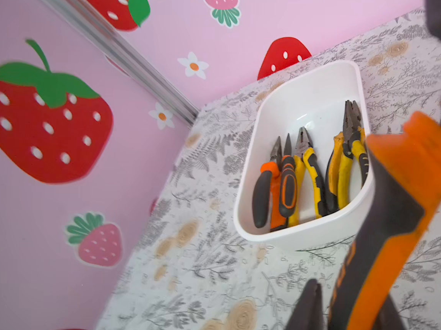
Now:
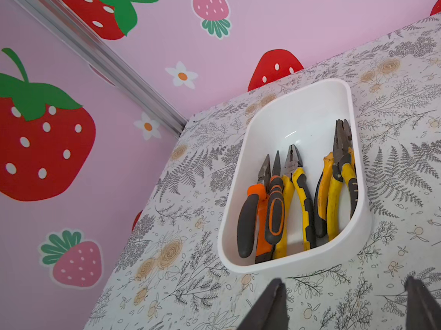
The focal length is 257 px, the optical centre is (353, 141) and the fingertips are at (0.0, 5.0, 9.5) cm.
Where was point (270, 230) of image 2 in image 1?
[284, 204]
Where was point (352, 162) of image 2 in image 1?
[362, 139]
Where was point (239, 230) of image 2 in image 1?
[254, 203]
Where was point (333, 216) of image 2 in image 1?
[344, 191]
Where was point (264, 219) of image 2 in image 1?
[277, 195]
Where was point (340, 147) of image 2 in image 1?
[350, 126]
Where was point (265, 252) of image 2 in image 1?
[279, 225]
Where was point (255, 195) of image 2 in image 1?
[268, 171]
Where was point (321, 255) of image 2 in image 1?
[333, 223]
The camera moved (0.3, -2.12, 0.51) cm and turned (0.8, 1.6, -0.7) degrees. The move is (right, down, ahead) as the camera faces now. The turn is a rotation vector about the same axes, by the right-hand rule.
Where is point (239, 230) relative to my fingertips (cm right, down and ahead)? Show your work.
In image 1: (254, 203)
Lens distortion: small, but non-square pixels can throw off triangulation
Estimated depth ≈ 25.6 cm
Right of the camera ≈ -11.2 cm
Down from the camera ≈ 8.2 cm
From the fingertips = (right, down, depth) - fingertips = (-11.2, 8.2, 25.6) - (0.0, 5.0, 9.5) = (-11.2, 3.2, 16.1) cm
Between the fingers? no
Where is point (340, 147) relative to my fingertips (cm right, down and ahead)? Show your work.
In image 1: (350, 126)
Lens distortion: small
With the camera's turn undone = (350, 126) rotated by (-0.8, -1.6, 0.7) degrees = (343, 130)
Parallax in y = 130 - 147 = -17 px
Pixels from centre = 130 - 141 = -11 px
Depth = (focal length × move down - pixels from centre × move ahead) / parallax = (257 × (-2.12) - (-11) × 0.51) / (-17) = (-544.84 - (-5.61)) / (-17) = -539.23 / (-17) = 31.7 cm
Right of the camera ≈ -1.5 cm
Down from the camera ≈ 0.6 cm
From the fingertips = (right, down, depth) - fingertips = (-1.5, 0.6, 31.7) - (0.0, 5.0, 9.5) = (-1.5, -4.4, 22.2) cm
Between the fingers? no
